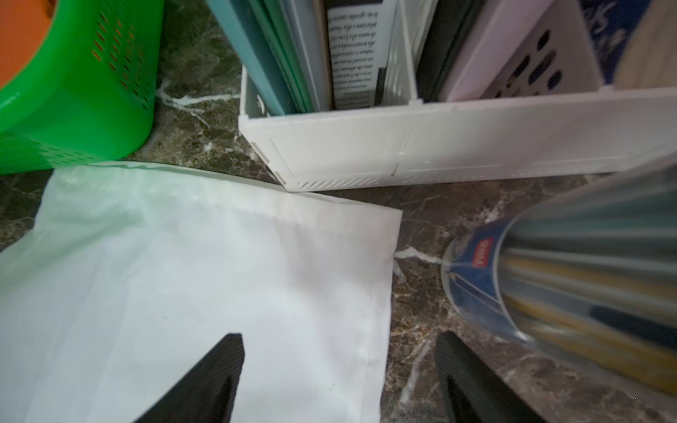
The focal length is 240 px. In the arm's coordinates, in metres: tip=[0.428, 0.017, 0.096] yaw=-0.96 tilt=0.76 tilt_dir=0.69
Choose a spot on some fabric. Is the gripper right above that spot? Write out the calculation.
Fabric: at (163, 257)
Spot straight below the gripper: (345, 322)
Error right in the image ≈ -0.144 m
Error up in the image ≈ 0.042 m
Image right, in the arm's axes = (cos(yaw), sin(yaw)) = (cos(-0.96), sin(-0.96)) = (0.574, -0.819)
Image up, in the arm's axes = (-sin(yaw), cos(yaw)) = (0.819, 0.574)
Move = error right × image right + error up × image up = -0.144 × (0.574, -0.819) + 0.042 × (0.819, 0.574) = (-0.048, 0.142) m
Target = tip + move = (0.428, 0.017) + (-0.048, 0.142) = (0.380, 0.159) m
Length of the move = √((-0.048)² + 0.142²) = 0.150 m
Lined up (within 0.02 m)? 0.150 ≥ 0.02, so no
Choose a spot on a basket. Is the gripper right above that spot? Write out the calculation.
Basket: at (76, 104)
Spot straight below the gripper: (345, 322)
Error right in the image ≈ -0.168 m
Error up in the image ≈ 0.123 m
Image right, in the arm's axes = (cos(yaw), sin(yaw)) = (cos(-0.96), sin(-0.96)) = (0.574, -0.819)
Image up, in the arm's axes = (-sin(yaw), cos(yaw)) = (0.819, 0.574)
Move = error right × image right + error up × image up = -0.168 × (0.574, -0.819) + 0.123 × (0.819, 0.574) = (0.004, 0.208) m
Target = tip + move = (0.428, 0.017) + (0.004, 0.208) = (0.432, 0.225) m
Length of the move = √(0.004² + 0.208²) = 0.208 m
Lined up (within 0.02 m)? 0.208 ≥ 0.02, so no
